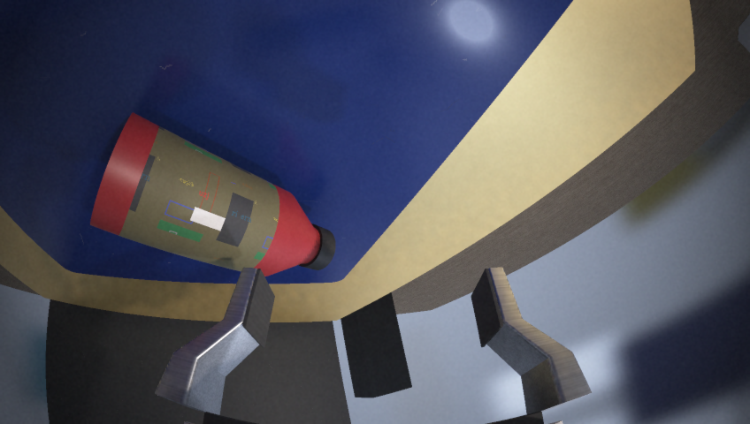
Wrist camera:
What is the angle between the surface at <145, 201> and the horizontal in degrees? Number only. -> 43
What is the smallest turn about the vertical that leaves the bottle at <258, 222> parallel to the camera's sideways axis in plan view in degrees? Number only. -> 56
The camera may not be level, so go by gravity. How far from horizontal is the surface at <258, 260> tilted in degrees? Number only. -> 21
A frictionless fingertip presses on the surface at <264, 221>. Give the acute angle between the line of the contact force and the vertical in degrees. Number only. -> 65
